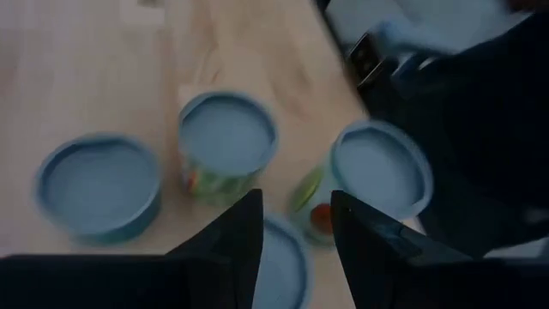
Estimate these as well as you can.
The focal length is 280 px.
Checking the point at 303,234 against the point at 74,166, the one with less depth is the point at 74,166.
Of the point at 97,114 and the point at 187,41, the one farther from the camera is the point at 187,41.
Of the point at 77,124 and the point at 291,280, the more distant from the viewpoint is the point at 77,124.
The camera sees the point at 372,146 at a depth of 7.2 inches.
